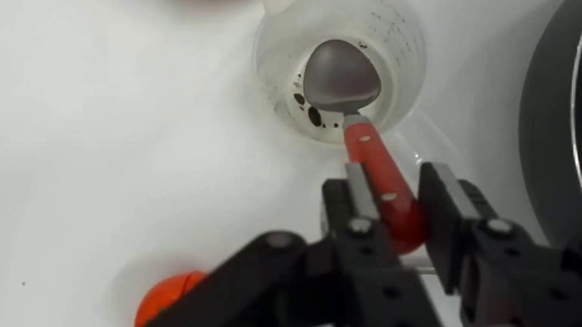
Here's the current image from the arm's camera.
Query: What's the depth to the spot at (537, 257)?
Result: About 11.9 centimeters from the camera.
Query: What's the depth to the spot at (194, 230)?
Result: About 35.1 centimeters from the camera.
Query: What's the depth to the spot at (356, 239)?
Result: About 12.5 centimeters from the camera.
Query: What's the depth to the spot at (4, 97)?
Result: About 36.7 centimeters from the camera.
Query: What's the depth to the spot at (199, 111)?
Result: About 35.2 centimeters from the camera.
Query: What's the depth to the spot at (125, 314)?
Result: About 35.5 centimeters from the camera.
